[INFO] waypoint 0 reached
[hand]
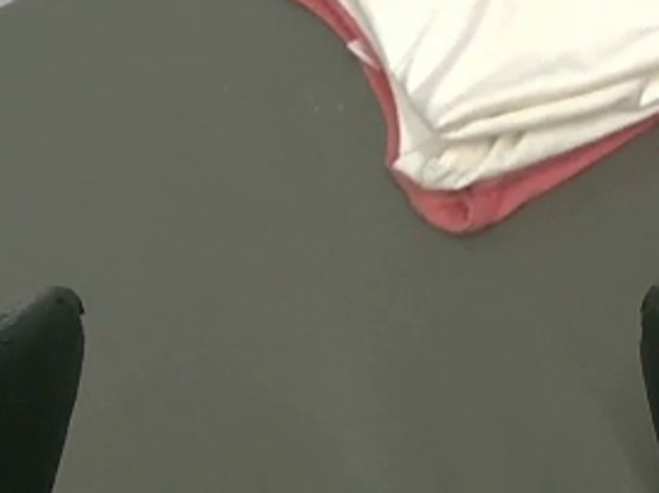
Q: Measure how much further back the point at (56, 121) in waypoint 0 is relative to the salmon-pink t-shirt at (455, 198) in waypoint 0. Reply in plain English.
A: 4.2 inches.
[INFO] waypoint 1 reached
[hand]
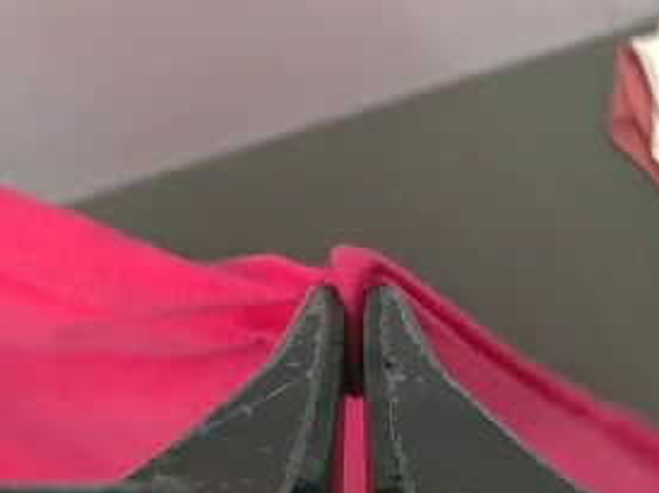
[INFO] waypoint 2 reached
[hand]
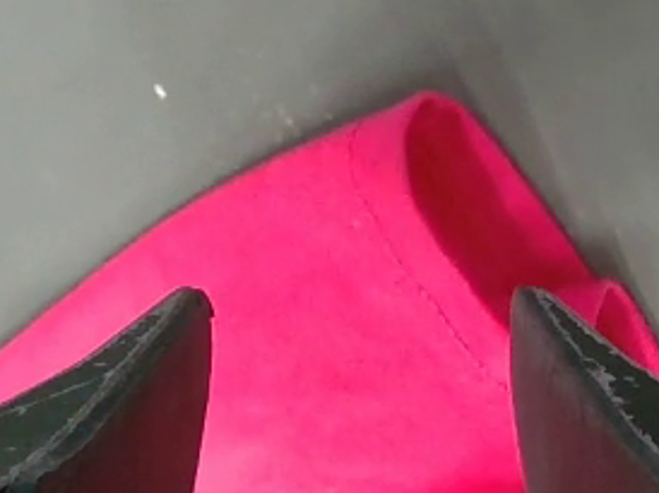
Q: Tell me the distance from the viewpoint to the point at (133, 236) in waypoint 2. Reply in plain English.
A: I'd estimate 8.8 inches.
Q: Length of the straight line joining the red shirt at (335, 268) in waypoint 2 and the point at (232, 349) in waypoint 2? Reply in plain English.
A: Around 1.5 inches, point to point.
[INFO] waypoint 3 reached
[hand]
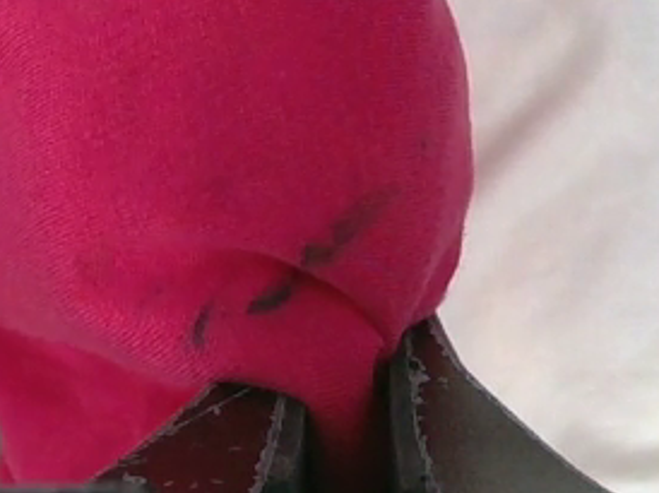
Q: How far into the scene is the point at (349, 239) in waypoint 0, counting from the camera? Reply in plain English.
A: Around 17.1 inches.
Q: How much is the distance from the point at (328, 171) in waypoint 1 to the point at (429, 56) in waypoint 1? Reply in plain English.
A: I'd say 4.4 inches.
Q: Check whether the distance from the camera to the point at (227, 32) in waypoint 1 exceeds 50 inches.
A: nope
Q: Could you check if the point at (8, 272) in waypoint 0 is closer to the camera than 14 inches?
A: nope
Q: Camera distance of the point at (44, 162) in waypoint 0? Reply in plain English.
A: 20.1 inches.
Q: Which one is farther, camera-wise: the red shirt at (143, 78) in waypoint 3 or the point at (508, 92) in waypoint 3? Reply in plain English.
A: That's the point at (508, 92) in waypoint 3.
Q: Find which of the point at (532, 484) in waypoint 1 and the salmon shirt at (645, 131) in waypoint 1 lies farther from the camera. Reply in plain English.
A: I think the salmon shirt at (645, 131) in waypoint 1.
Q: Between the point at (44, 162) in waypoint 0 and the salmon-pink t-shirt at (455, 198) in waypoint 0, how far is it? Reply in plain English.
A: Best guess: 9.0 inches.
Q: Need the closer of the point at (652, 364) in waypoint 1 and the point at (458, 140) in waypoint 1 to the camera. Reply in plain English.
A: It looks like the point at (652, 364) in waypoint 1 is nearer.
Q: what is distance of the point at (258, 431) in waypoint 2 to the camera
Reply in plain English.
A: The point at (258, 431) in waypoint 2 sits about 8.7 inches away.
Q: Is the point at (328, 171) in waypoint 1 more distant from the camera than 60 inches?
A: nope
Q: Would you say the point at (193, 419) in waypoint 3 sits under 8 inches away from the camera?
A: yep
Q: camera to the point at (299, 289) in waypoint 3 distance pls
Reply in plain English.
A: Roughly 4.3 inches.
